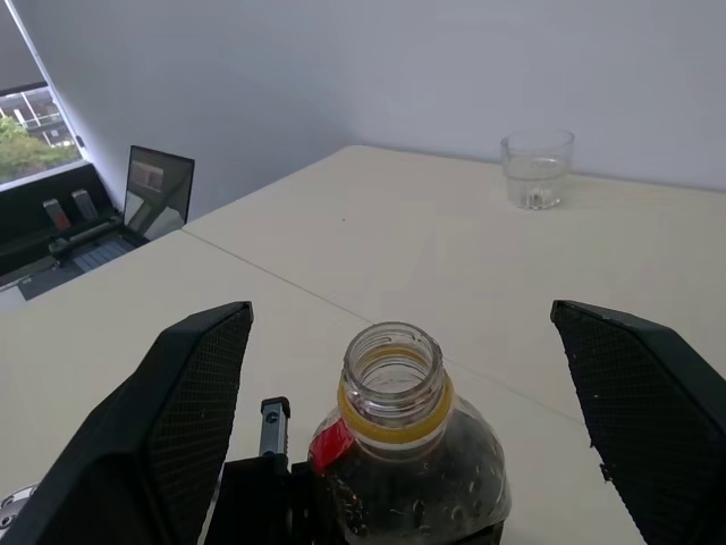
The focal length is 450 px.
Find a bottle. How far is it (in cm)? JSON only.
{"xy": [406, 460], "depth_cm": 11.8}
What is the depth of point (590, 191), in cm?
56.7
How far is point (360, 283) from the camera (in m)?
0.48
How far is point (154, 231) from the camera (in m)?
0.97
